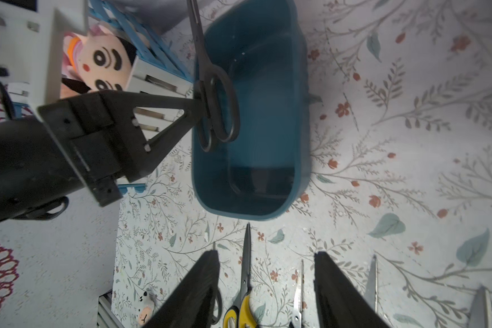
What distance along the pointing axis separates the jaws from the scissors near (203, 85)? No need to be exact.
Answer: 6in in the pointing direction.
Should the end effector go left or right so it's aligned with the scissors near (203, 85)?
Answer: Pretty sure it's left.
